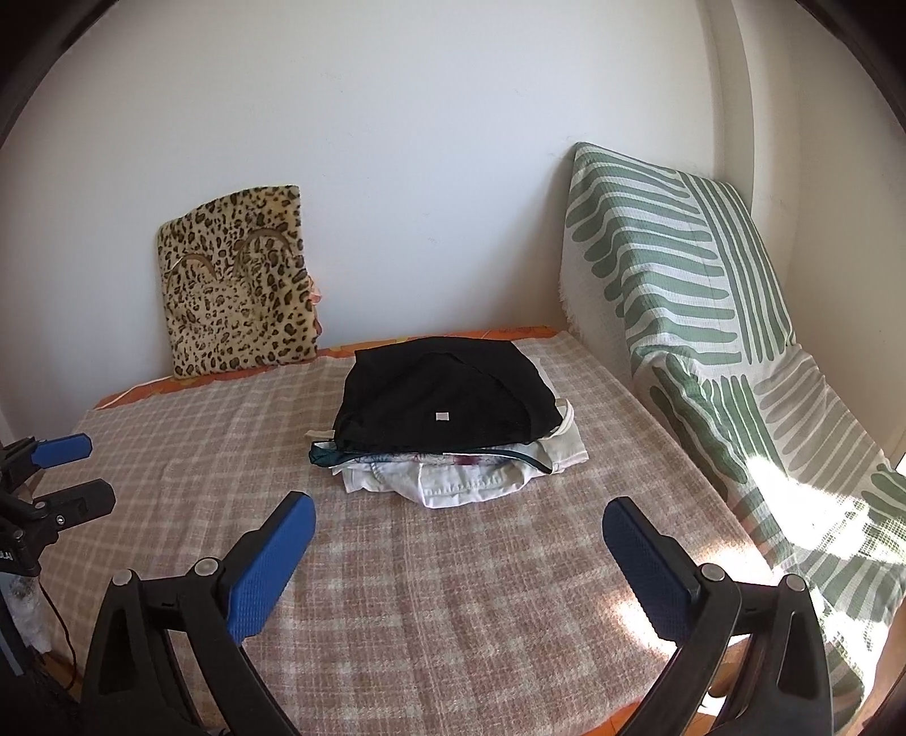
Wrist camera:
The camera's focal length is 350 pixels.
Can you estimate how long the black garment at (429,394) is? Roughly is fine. 24 cm
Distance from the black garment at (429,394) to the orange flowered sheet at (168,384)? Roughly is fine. 65 cm
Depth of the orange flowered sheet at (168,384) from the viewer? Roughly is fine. 58 cm
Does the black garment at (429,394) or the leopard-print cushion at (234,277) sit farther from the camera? the leopard-print cushion
